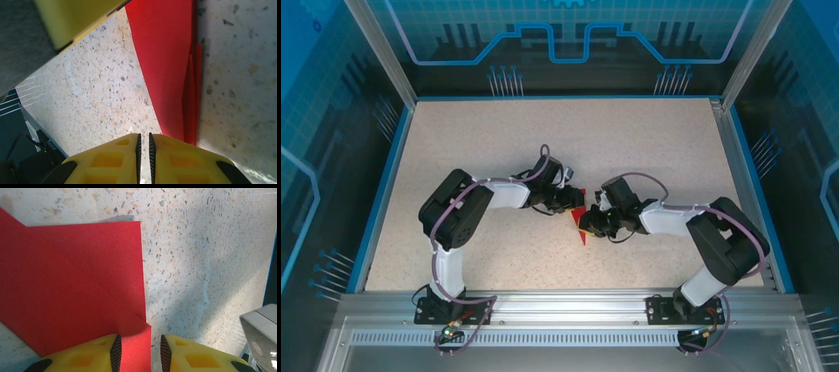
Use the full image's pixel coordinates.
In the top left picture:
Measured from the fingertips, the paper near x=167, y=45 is 50 mm away.
